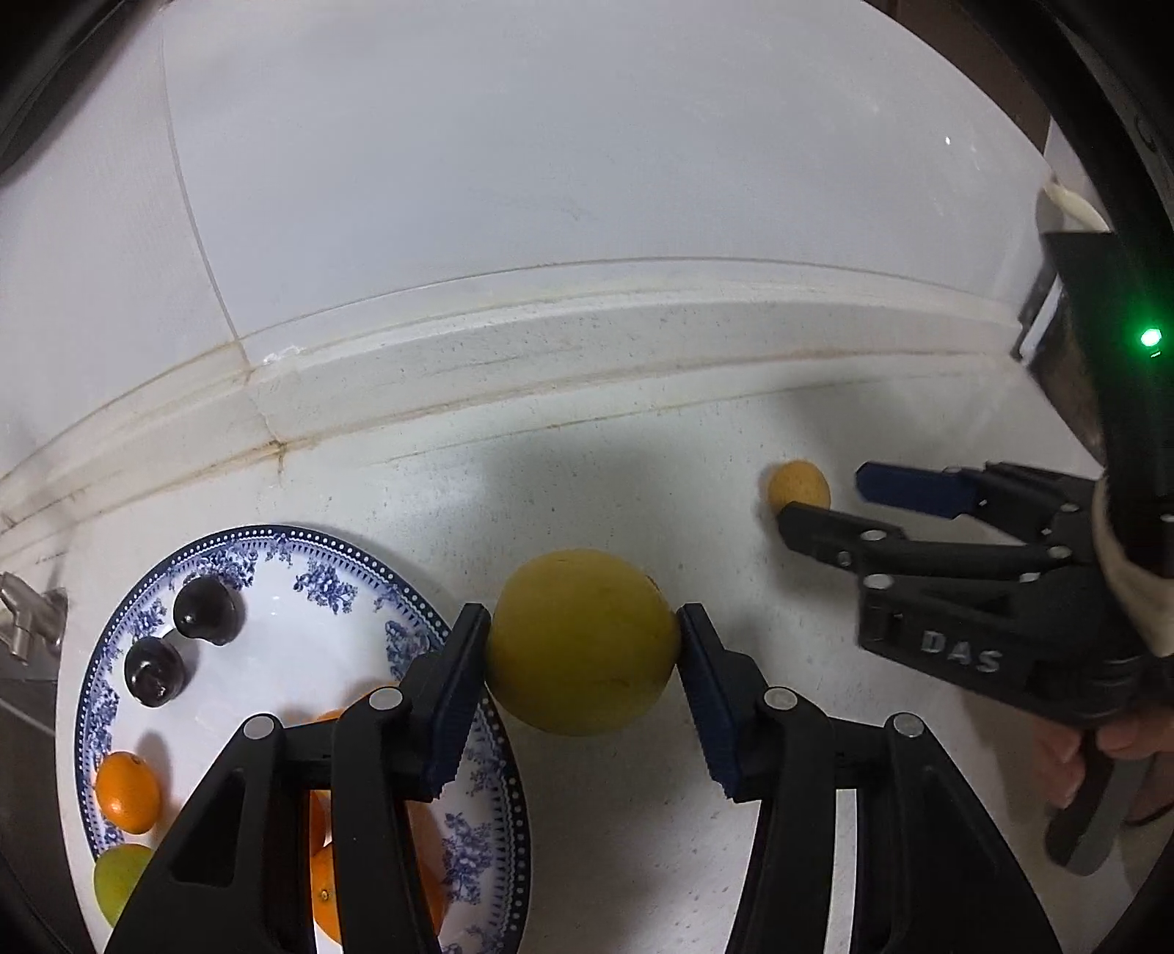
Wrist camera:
Operator: will need to grip the big yellow fruit seen at 585,641, how wide is it
No need to be exact.
Robot: About 4 cm.
Operator: depth check: the blue-and-white plate seen at 332,621 vs the big yellow fruit seen at 585,641, which is farther
Robot: The blue-and-white plate.
Operator: Measure how far the big yellow fruit seen at 585,641 and the blue-and-white plate seen at 332,621 are from each other. No need to be exact.
Robot: About 10 cm.
